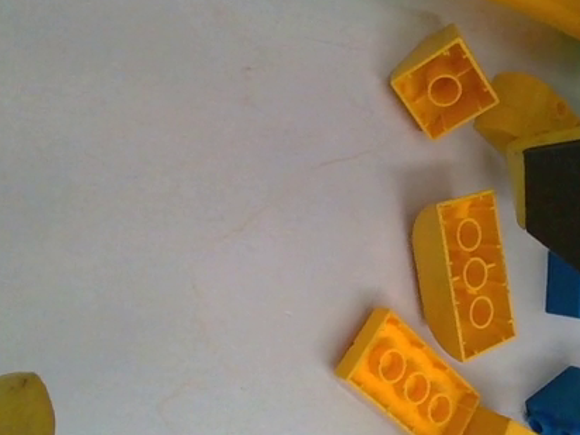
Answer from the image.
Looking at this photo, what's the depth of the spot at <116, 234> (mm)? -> 178 mm
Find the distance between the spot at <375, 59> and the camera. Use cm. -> 22.4 cm
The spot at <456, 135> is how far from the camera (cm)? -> 24.5 cm
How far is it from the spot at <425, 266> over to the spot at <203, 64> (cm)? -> 11.6 cm
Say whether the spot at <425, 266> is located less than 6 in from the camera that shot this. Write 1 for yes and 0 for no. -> 0
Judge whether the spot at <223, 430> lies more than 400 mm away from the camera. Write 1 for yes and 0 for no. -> 0
